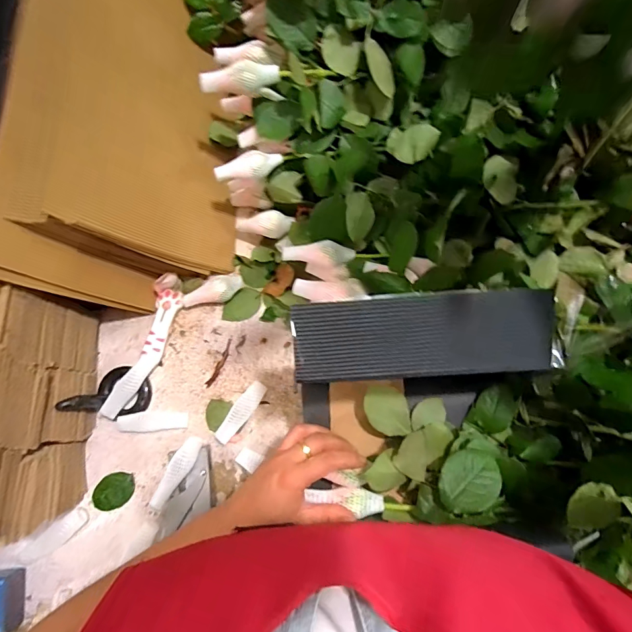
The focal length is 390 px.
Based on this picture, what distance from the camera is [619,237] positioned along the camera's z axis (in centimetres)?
48.2

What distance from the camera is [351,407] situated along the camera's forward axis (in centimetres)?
42.0

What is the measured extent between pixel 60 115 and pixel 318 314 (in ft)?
1.084

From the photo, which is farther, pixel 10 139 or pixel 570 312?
pixel 10 139

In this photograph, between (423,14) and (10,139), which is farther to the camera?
(423,14)

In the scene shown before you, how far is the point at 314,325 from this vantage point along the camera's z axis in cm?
31.2

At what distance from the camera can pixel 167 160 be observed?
49.7cm

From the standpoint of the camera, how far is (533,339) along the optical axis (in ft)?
1.043

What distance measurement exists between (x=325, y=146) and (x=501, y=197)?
22.2cm

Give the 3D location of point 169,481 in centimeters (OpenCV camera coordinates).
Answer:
(-17.4, 19.6, 46.1)

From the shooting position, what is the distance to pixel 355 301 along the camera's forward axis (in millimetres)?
314

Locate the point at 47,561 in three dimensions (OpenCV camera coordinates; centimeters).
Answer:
(-32.6, 29.7, 47.1)

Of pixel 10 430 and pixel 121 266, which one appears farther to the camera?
pixel 121 266

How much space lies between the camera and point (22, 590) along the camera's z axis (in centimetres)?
46.8

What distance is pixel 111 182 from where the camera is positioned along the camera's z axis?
1.441 ft

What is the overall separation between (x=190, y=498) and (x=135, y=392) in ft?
0.500

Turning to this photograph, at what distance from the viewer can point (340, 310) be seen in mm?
314

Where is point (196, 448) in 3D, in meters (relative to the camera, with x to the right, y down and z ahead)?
(-0.145, 0.161, 0.472)

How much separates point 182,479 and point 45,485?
142mm

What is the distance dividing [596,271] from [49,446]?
646mm

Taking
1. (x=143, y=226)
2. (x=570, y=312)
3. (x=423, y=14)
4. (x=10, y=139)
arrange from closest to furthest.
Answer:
(x=570, y=312), (x=10, y=139), (x=423, y=14), (x=143, y=226)

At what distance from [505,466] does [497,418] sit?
0.177ft

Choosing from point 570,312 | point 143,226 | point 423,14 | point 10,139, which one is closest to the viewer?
point 570,312
